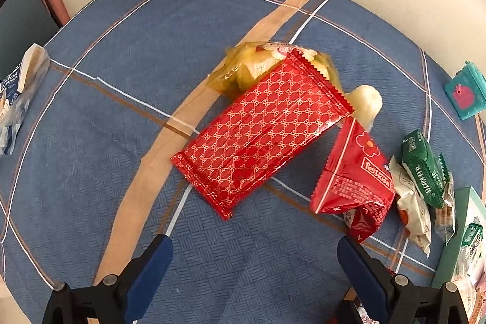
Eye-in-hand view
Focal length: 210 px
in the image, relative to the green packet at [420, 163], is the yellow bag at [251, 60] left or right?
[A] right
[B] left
B

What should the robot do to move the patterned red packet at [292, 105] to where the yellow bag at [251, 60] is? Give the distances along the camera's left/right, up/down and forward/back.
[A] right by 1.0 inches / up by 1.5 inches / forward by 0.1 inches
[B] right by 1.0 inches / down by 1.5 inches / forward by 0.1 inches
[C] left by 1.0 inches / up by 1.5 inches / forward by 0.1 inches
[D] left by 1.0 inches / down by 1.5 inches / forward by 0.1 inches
C

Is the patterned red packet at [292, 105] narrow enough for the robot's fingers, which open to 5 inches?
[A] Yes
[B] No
A

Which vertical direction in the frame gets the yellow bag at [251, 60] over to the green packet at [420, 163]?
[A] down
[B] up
A

